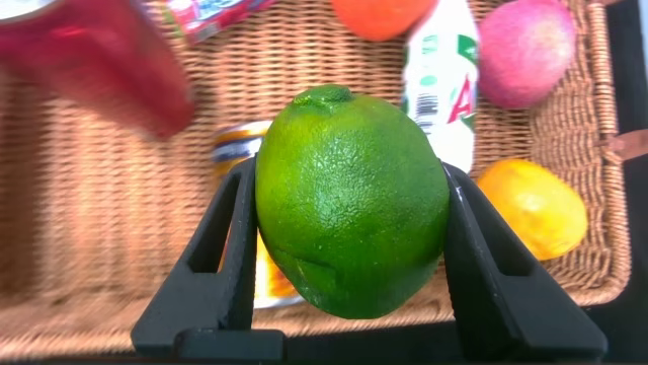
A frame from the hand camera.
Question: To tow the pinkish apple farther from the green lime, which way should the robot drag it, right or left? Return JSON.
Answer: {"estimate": "right"}

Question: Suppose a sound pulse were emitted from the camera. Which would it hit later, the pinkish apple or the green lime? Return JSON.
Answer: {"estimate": "the pinkish apple"}

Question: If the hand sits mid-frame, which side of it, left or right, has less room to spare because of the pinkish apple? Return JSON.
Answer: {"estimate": "right"}

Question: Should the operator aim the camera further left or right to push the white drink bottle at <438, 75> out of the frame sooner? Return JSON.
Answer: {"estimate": "left"}

